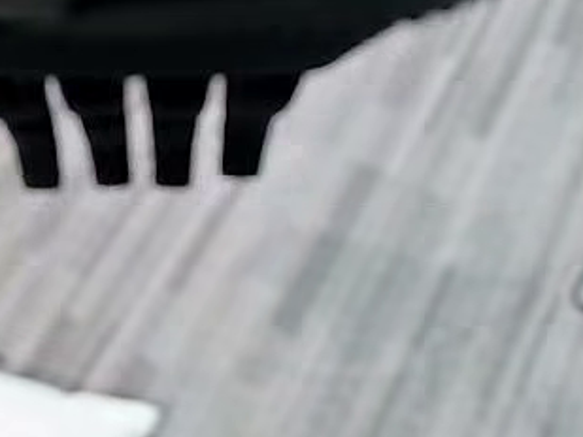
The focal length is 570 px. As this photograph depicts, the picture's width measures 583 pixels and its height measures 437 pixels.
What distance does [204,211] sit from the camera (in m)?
0.679

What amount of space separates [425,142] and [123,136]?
0.639m

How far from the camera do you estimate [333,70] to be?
2.470ft

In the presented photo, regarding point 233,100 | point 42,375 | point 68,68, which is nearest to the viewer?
point 68,68

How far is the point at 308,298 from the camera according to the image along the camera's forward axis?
0.651 m

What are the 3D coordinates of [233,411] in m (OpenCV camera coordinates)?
(-0.063, 0.202, 0.605)

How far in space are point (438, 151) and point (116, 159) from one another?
0.634m

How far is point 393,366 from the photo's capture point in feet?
2.075

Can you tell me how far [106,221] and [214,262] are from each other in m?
0.144

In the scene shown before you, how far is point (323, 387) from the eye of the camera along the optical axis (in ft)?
2.033

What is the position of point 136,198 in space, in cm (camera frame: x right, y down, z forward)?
(-19.0, -2.4, 68.0)

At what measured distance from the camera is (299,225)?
2.229 ft

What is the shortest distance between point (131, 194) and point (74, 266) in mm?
112

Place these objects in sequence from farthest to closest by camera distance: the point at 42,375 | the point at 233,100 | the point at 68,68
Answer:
the point at 42,375, the point at 233,100, the point at 68,68

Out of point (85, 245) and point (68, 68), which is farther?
point (85, 245)

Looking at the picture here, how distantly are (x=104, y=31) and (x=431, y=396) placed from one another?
24.29 inches

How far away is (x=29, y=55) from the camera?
65mm

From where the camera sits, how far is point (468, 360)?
639 millimetres

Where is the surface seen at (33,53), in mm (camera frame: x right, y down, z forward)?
(-32, -21, 65)

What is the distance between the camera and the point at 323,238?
0.675 meters

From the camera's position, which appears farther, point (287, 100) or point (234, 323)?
point (234, 323)

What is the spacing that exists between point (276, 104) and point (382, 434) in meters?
0.559
